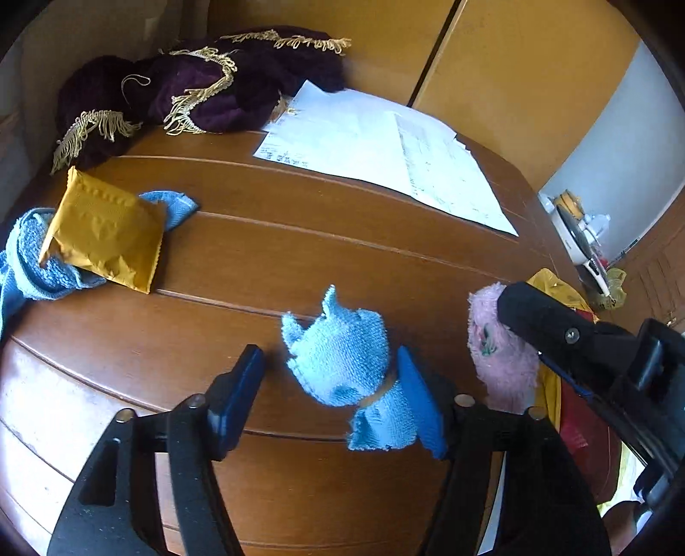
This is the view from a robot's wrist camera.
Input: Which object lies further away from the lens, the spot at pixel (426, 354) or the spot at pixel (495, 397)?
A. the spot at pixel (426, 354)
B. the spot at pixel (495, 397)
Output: A
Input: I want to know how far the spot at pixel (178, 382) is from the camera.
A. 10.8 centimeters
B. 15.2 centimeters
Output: A
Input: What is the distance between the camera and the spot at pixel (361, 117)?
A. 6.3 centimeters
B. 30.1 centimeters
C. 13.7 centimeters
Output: B
